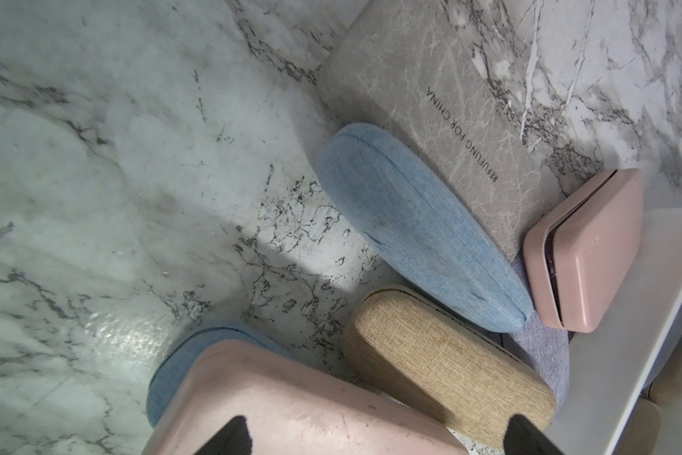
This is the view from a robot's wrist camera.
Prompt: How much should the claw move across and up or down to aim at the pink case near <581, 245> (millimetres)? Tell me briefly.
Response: You'd go 123 mm right and 18 mm up.

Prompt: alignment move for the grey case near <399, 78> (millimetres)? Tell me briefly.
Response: Roughly 14 mm right and 98 mm up.

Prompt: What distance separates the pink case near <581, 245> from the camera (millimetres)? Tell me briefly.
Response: Looks like 172 mm.

